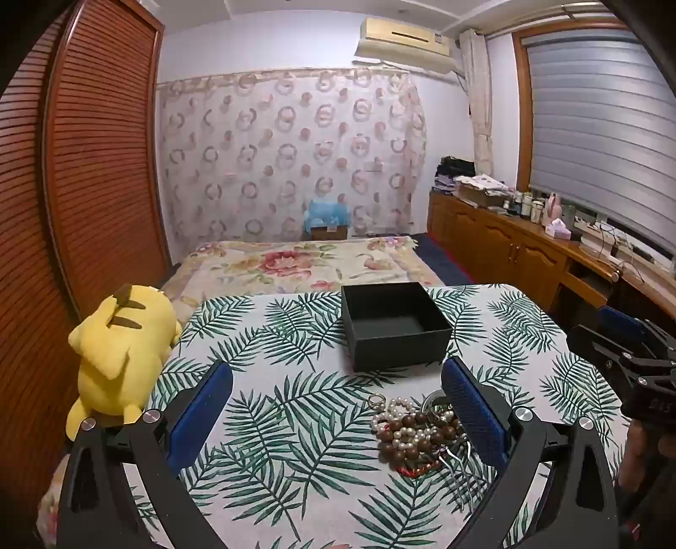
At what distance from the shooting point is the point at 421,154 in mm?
2036

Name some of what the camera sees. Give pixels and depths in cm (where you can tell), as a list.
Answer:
- pearls [402,408]: 26.8 cm
- black box [395,325]: 40.0 cm
- brown beads [424,446]: 20.1 cm
- leaf-print table [296,422]: 25.1 cm
- small ring [376,399]

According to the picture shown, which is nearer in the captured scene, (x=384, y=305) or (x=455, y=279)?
(x=384, y=305)

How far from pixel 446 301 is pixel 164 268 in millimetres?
1311

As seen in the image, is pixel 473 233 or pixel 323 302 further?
pixel 473 233

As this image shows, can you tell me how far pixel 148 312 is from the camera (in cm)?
55.2

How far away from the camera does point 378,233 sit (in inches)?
91.21

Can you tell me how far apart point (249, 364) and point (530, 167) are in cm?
224.6

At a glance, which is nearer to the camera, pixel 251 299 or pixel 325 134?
pixel 251 299

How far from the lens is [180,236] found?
2.017 m

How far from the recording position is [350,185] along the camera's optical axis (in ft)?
6.973

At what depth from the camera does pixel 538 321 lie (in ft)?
1.297

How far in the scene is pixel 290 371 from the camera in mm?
319

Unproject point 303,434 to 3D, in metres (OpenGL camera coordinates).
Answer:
(-0.035, -0.154, -0.239)

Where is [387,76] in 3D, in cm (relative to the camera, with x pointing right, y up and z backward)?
(43.0, 182.0, -166.4)

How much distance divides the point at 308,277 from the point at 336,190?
4.124 feet

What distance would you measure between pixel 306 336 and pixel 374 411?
159 millimetres

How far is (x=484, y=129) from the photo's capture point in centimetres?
166.1
